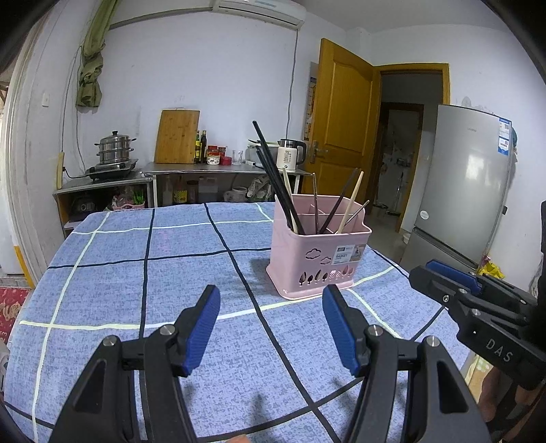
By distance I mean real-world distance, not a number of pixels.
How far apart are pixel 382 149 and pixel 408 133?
57.5 cm

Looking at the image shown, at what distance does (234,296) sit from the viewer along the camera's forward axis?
30.1 cm

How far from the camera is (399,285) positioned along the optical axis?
1.179 feet

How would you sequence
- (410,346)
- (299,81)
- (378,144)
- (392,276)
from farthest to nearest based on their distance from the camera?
(378,144) → (299,81) → (392,276) → (410,346)

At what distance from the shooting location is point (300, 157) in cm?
146.5

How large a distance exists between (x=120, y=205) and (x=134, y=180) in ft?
0.67

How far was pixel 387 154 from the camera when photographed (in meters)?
3.14

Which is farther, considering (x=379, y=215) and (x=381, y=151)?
(x=379, y=215)

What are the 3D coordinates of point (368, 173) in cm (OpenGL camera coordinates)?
(101.6, 63.2, -194.3)

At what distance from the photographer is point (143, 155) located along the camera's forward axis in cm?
135.7

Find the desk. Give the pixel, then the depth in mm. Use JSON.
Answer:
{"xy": [113, 273], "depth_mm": 290}

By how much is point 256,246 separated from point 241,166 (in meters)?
1.23

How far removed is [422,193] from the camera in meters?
2.34

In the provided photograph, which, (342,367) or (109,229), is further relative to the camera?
(109,229)

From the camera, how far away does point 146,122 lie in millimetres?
1258

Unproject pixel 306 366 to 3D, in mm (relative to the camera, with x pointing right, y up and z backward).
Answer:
(42, -152, -203)

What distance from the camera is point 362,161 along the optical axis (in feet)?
6.02

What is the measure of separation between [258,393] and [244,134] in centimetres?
179.2
